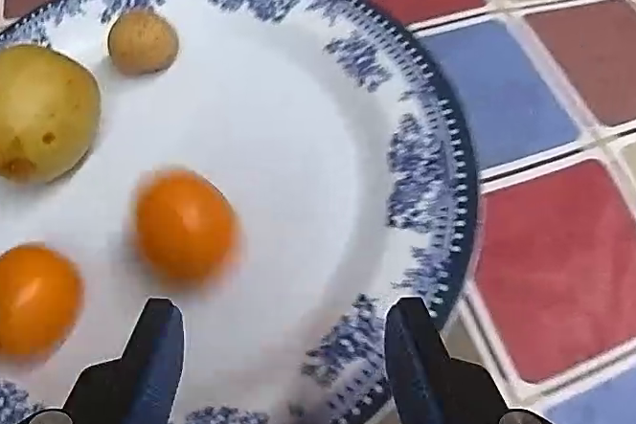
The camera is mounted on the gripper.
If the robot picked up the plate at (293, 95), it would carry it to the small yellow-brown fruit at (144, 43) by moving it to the left in the frame.
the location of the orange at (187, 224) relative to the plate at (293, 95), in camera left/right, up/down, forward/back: 3.1 cm left, 4.2 cm down and 5.3 cm back
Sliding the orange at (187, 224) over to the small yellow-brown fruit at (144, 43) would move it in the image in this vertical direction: up.
